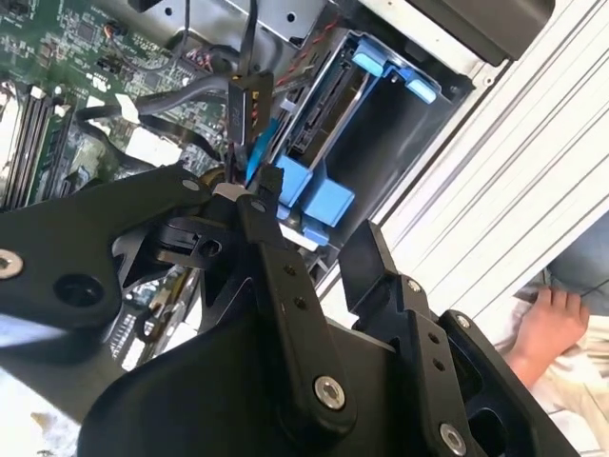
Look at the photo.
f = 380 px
<question>When you look at this picture and think about how far things are from the camera, which would you say is nearer, the spot at pixel (190, 316) or the spot at pixel (488, 77)?</question>
<answer>spot at pixel (488, 77)</answer>
<question>Estimate depth: the spot at pixel (118, 185). Measure in meters. Number only.</question>
<answer>0.090</answer>
<question>What's the z-distance of the spot at pixel (451, 387) from the camera (meters)? Number only.</question>
<answer>0.081</answer>
<question>is the spot at pixel (221, 101) more distant from the lens than the spot at pixel (258, 366)
(yes/no)</question>
<answer>Yes.</answer>
<question>How far does the camera sit from the spot at pixel (413, 151) (meters)? Number only.</question>
<answer>0.229</answer>
